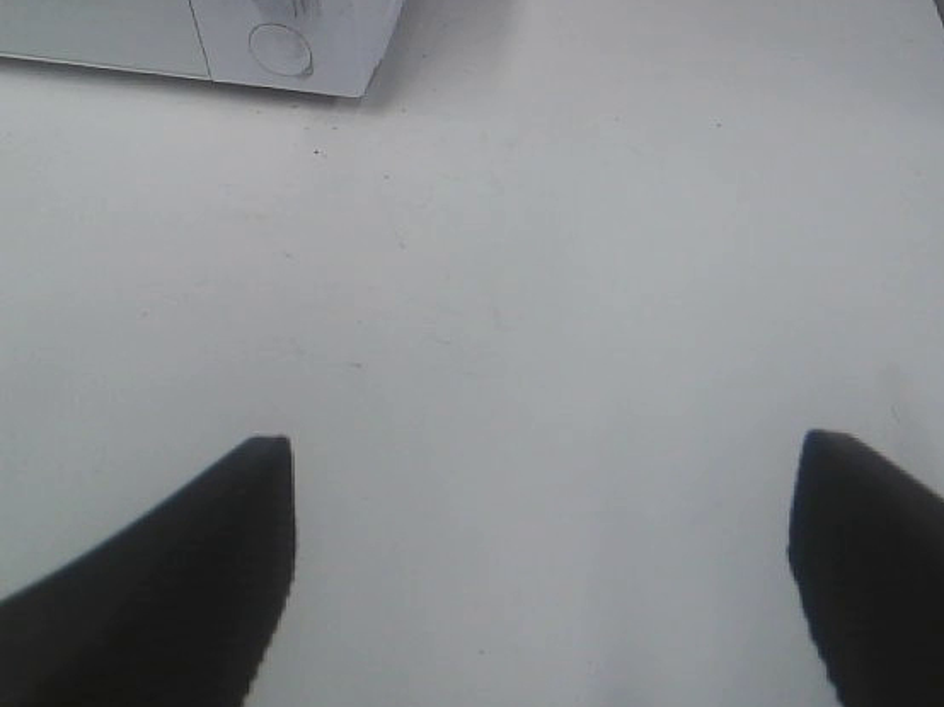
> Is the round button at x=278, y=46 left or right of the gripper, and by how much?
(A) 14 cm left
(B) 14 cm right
A
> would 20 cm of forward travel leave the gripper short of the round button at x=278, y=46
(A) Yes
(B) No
A
